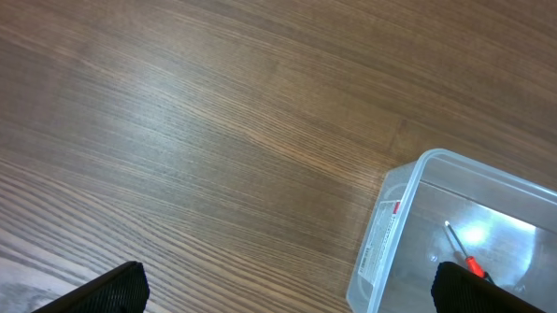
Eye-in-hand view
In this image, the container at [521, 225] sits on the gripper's right.
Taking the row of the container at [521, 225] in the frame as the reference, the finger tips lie below it.
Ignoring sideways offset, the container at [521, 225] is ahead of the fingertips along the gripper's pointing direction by 23.3 cm.
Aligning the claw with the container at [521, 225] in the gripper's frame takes 28.3 cm right and 15.4 cm down.
